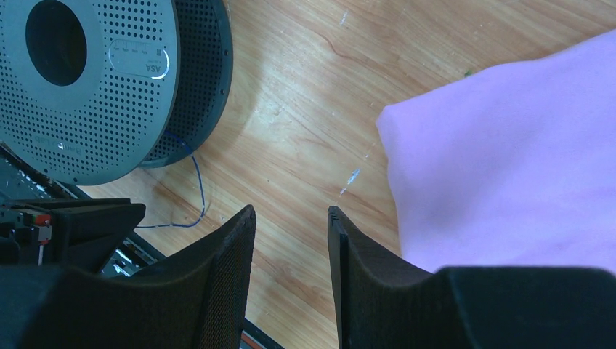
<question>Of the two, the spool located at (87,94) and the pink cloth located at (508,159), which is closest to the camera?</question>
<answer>It's the pink cloth.</answer>
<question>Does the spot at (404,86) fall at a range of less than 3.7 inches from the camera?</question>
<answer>nope</answer>
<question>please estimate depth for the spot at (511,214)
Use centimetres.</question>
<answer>Roughly 18.7 centimetres from the viewpoint.</answer>
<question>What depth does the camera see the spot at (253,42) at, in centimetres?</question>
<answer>Approximately 23.9 centimetres.</answer>
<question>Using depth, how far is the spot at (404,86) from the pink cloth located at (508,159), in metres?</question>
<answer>I get 0.081 metres.</answer>
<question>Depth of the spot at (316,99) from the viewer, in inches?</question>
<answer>I'd say 9.3 inches.</answer>
